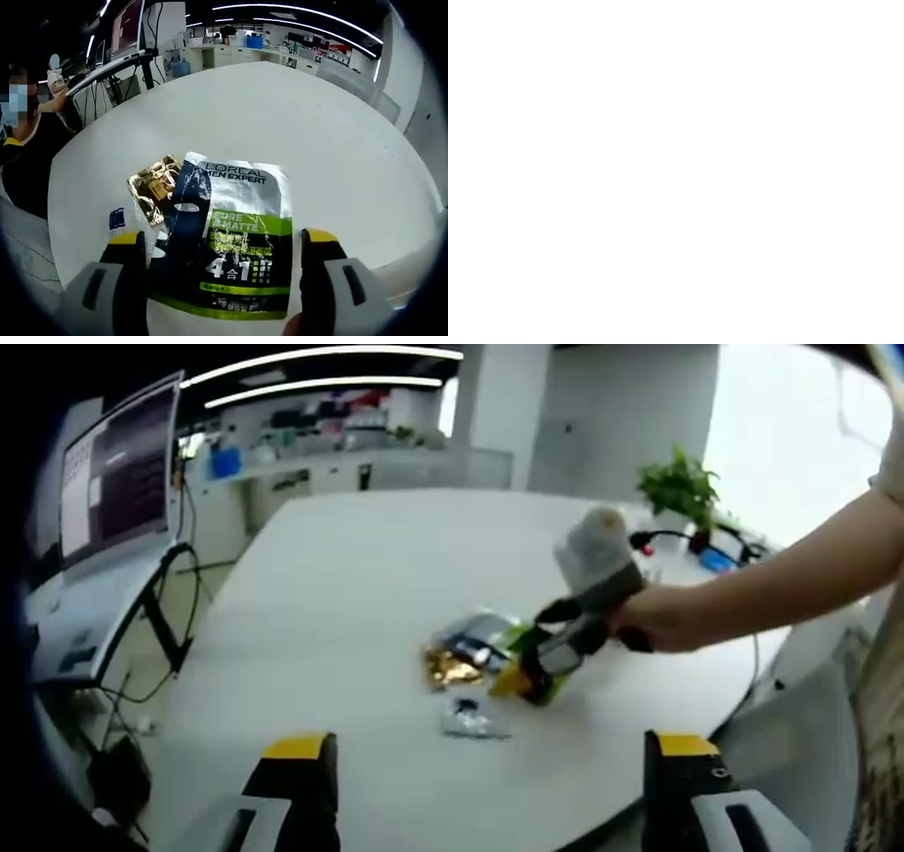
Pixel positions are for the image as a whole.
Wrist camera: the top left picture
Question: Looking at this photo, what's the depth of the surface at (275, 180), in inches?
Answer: 5.9 inches from the camera.

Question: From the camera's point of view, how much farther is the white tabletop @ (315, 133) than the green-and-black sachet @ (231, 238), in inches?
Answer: About 4.0 inches.

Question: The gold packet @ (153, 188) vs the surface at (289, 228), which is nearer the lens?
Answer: the surface at (289, 228)

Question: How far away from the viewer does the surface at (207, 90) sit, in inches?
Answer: Depth: 12.8 inches.

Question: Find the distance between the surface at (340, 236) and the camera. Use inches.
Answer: The surface at (340, 236) sits about 4.0 inches away.

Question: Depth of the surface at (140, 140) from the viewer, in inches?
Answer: Somewhere near 8.0 inches.

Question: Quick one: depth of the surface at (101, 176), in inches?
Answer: Its depth is about 6.2 inches.

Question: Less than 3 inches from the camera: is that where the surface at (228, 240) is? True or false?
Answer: false

